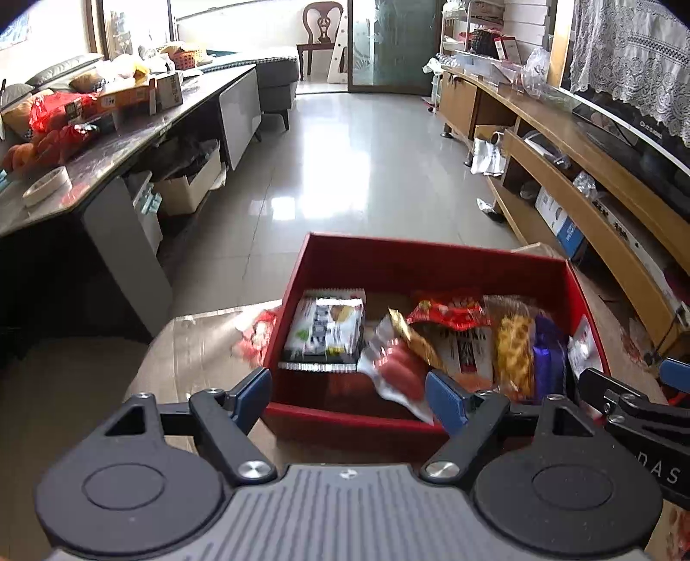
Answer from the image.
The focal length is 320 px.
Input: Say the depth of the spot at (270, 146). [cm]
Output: 131.0 centimeters
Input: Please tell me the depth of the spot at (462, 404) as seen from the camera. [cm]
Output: 10.4 centimeters
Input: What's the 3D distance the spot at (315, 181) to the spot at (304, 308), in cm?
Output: 91.6 centimeters
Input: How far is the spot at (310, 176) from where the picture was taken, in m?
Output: 1.097 meters
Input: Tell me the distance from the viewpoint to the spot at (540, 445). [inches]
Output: 2.4 inches
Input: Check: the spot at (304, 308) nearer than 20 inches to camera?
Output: yes
